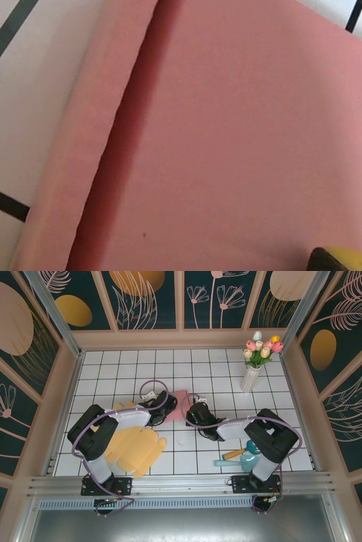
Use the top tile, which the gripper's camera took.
> Alignment to the box seen at (261,143), two components please: lateral and vertical. A rough figure will do.
1 in to the right / 1 in up
> What's the depth to the box seen at (261,143)? A rough figure will do.
~4 in
